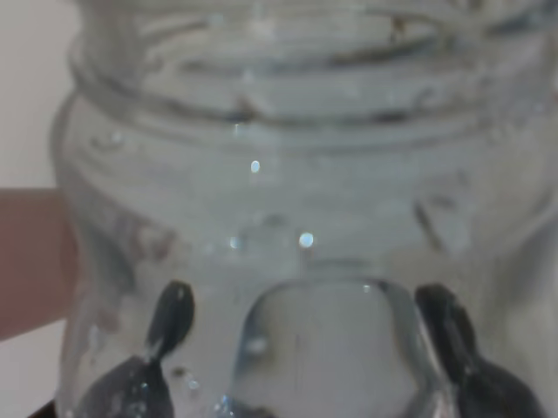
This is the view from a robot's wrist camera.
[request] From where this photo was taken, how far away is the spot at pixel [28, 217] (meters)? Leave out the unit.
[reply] 0.261
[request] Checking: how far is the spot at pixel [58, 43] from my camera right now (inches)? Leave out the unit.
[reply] 11.3
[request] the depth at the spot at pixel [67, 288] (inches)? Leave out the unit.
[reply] 10.0
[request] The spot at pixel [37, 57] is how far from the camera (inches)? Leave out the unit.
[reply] 11.6
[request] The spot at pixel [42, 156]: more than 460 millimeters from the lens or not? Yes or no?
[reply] no
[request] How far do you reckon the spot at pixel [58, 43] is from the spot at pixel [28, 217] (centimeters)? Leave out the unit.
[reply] 9.7
